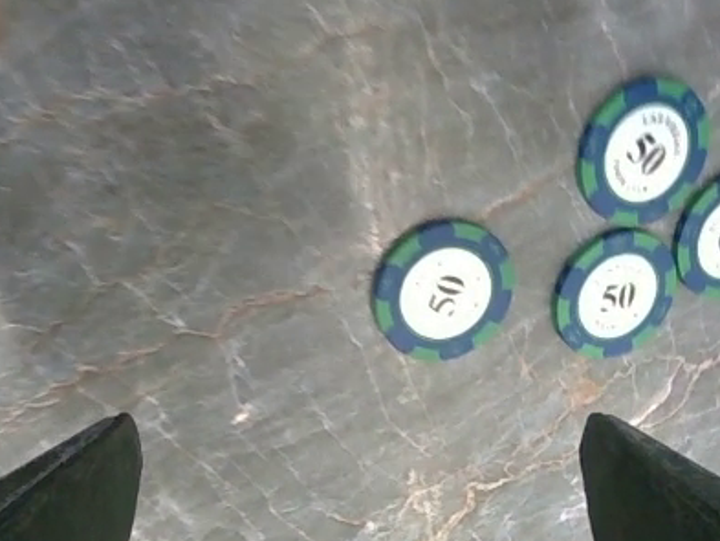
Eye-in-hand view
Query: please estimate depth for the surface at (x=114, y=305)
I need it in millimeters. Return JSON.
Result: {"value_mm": 192}
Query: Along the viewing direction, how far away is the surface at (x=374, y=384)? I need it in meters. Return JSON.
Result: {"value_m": 0.221}
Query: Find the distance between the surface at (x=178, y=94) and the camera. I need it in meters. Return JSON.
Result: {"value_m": 0.180}
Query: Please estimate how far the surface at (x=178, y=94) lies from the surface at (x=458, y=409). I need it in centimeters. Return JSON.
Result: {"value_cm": 11.9}
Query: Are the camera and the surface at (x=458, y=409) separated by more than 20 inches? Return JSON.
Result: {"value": false}
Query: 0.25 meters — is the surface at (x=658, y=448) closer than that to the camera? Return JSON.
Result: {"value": true}
